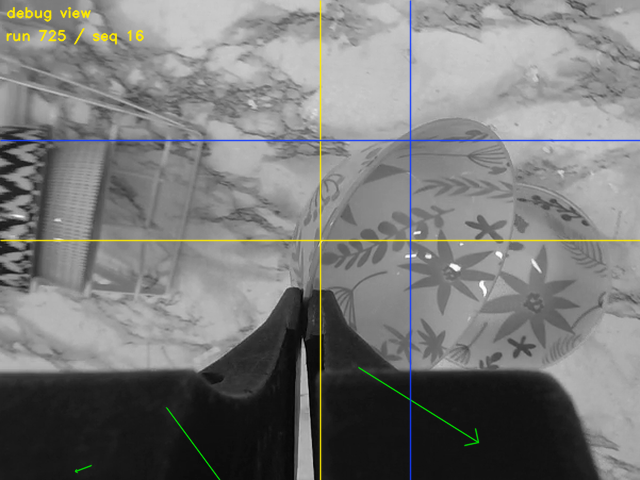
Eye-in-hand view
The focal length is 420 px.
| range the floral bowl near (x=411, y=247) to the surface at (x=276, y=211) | 181 millimetres |
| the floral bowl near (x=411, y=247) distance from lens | 193 millimetres |
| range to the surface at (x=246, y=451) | 51 millimetres |
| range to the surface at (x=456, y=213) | 192 millimetres |
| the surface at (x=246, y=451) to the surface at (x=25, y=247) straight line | 254 millimetres |
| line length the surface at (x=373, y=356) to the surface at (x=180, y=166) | 326 millimetres |
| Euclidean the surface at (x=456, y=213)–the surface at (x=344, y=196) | 80 millimetres |
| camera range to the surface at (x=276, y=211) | 354 millimetres |
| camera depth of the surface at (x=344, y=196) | 134 millimetres |
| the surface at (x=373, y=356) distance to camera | 87 millimetres |
